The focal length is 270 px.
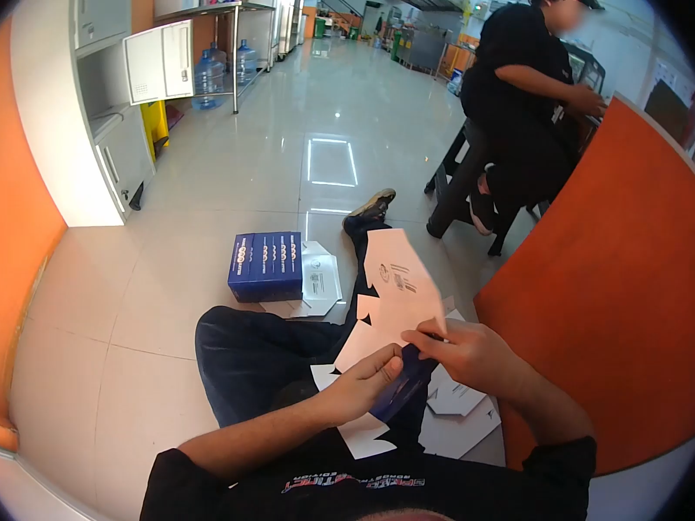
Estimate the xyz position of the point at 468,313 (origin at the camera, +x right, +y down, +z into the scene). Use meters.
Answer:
(0.435, 0.188, 0.872)

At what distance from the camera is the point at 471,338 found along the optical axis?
0.25 m

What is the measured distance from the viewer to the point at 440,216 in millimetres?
1042

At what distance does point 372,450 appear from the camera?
0.24 m

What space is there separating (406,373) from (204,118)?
7.006ft

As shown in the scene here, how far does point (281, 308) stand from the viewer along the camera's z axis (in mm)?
764

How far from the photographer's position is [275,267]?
0.71 m

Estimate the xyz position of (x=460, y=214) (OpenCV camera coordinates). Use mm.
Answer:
(449, -180, 975)

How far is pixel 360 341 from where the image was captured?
0.50 meters

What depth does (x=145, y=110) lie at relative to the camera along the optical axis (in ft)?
2.92

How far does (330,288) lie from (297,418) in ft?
1.96

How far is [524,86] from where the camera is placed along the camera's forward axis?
21.37 inches

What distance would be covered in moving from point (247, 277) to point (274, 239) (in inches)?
5.81

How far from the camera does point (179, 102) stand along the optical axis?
4.994ft

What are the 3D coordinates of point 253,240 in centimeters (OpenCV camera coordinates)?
(-27.8, -6.1, 75.9)

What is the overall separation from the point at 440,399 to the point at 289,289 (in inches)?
20.91
